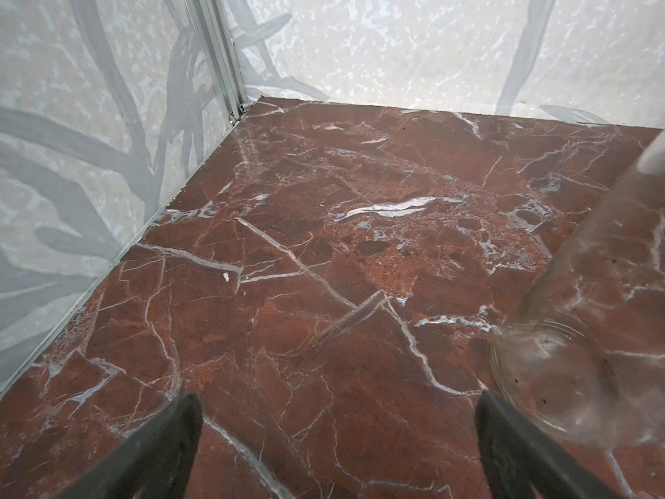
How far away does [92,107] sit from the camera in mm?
265

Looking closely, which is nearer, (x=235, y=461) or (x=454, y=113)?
(x=235, y=461)

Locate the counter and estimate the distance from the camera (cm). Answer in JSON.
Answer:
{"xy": [326, 259], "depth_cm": 23.0}

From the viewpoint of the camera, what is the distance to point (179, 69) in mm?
350

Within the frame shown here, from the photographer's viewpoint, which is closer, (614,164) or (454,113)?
(614,164)

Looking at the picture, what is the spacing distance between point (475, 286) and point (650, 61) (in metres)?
0.34

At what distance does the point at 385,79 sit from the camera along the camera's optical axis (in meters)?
0.38

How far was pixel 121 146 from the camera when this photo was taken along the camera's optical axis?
295mm

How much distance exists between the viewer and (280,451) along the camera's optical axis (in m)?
0.15

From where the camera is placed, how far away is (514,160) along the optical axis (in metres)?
0.30

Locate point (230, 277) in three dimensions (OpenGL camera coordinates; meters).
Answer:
(-0.081, -0.021, -0.224)

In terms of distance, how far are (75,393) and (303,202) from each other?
207 millimetres

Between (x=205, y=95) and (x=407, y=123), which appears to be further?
(x=205, y=95)

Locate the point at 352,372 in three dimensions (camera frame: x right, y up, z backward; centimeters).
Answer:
(1.3, -7.2, -17.6)

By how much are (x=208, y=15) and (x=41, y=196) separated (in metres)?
0.28

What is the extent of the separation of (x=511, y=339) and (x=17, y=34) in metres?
0.41

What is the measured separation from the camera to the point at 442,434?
0.15m

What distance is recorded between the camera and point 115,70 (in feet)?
0.91
